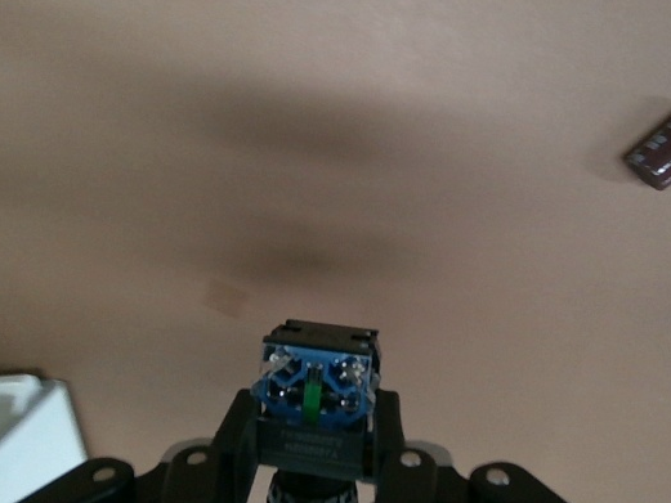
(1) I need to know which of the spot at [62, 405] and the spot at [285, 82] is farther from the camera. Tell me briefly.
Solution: It's the spot at [62, 405].
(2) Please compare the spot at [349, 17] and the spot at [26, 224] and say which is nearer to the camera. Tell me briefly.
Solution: The spot at [349, 17] sits closer.
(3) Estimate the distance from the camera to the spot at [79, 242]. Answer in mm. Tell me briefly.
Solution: Looks like 363 millimetres.
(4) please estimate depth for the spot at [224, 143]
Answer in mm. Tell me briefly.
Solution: 332 millimetres, roughly.
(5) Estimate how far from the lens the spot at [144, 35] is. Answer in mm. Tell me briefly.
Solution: It's about 311 millimetres away.
